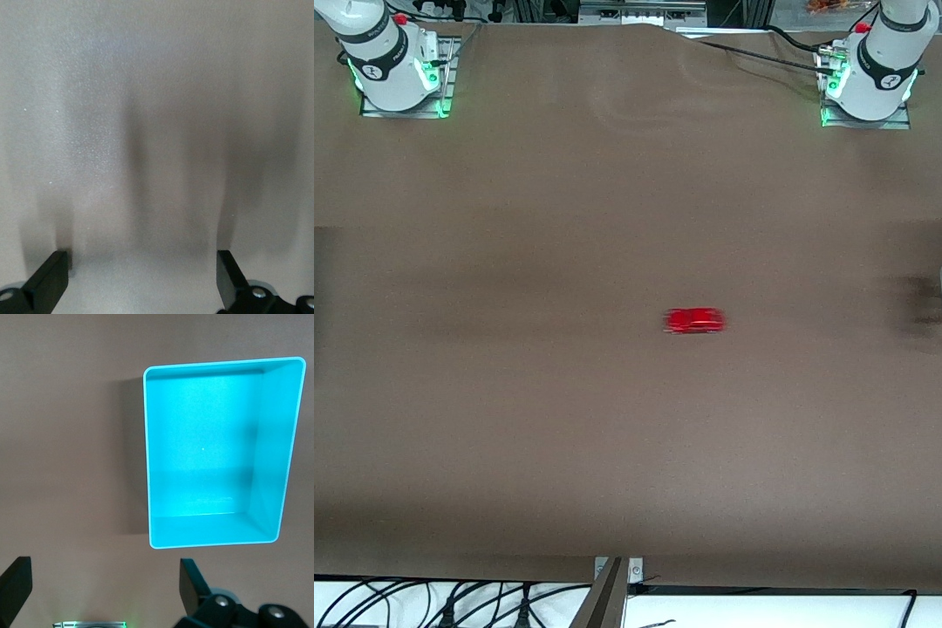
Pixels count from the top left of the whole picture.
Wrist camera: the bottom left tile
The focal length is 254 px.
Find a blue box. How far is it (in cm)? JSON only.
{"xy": [214, 451], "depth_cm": 50.7}
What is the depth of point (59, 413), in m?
0.485
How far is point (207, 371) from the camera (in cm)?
44.0
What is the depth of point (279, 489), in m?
0.435
